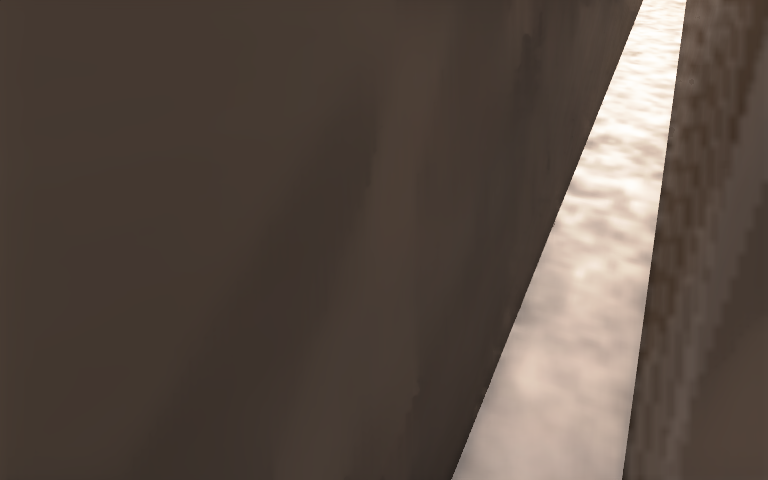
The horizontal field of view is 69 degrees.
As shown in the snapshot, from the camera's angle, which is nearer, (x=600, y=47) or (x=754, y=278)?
(x=754, y=278)

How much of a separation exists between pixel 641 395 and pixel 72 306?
387 millimetres

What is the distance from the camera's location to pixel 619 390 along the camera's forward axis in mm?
418

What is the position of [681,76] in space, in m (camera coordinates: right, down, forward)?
(0.443, -0.244, 0.827)

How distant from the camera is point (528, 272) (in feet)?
1.588

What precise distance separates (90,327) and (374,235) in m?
0.079

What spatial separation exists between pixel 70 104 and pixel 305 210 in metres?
0.050

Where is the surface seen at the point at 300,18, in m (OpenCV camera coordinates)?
(-0.013, -0.034, 0.085)

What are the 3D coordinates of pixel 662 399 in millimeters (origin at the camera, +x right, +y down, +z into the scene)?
(147, 84, 294)

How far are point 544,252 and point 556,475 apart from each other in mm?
247

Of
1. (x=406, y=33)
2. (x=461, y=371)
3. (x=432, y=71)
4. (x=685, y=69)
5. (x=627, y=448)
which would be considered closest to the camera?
(x=406, y=33)

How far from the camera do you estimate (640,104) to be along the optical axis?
0.868 metres

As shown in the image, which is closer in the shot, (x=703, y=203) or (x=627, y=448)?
(x=703, y=203)

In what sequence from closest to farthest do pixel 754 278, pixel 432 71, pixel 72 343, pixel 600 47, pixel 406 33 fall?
pixel 72 343 → pixel 406 33 → pixel 432 71 → pixel 754 278 → pixel 600 47

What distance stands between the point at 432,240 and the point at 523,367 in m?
0.289

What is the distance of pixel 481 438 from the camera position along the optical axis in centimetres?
38.5

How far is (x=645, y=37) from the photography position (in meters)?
1.161

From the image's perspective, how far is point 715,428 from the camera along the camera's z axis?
0.186 metres

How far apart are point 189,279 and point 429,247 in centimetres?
11.3

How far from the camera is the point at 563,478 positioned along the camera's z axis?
36.0 centimetres

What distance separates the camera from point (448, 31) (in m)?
0.147

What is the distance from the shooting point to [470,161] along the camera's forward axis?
0.203 metres

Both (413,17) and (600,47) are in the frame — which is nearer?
(413,17)
